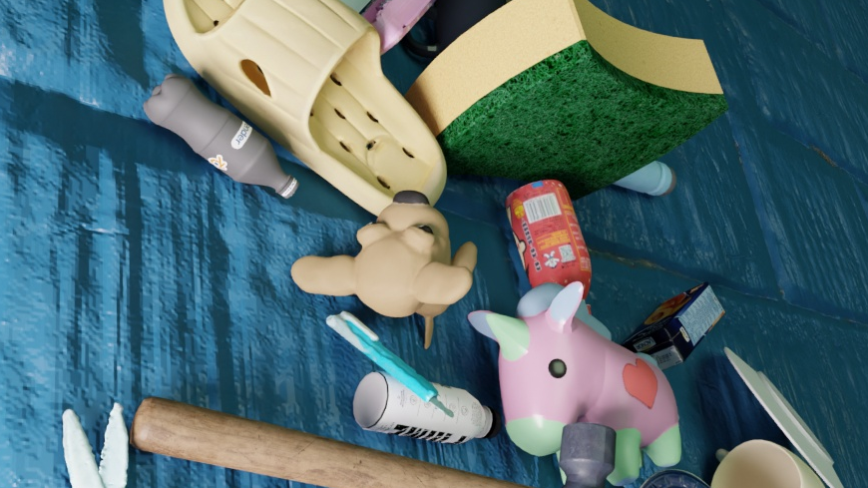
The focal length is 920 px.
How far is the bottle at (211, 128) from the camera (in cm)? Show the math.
Edges: (153, 89), (296, 192)
Actual size ~ 11.9 cm
Size in the image = sqrt((296 - 153)**2 + (192 - 89)**2) = 176 px
Distance from the camera = focal length * actual size / size in the image = 920 * 11.9 / 176 = 62.2 cm
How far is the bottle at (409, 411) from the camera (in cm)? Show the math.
Edges: (353, 396), (499, 424)
Actual size ~ 10.7 cm
Size in the image = sqrt((499 - 353)**2 + (424 - 396)**2) = 149 px
Distance from the camera = focal length * actual size / size in the image = 920 * 10.7 / 149 = 66.1 cm
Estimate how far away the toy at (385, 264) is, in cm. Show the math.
Edges: (301, 257), (428, 347)
Actual size ~ 11.4 cm
Size in the image = sqrt((428 - 301)**2 + (347 - 257)**2) = 156 px
Distance from the camera = focal length * actual size / size in the image = 920 * 11.4 / 156 = 67.2 cm
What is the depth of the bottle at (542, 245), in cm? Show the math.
Edges: (542, 180), (583, 298)
Actual size ~ 11.3 cm
Size in the image = sqrt((583 - 542)**2 + (298 - 180)**2) = 125 px
Distance from the camera = focal length * actual size / size in the image = 920 * 11.3 / 125 = 83.2 cm
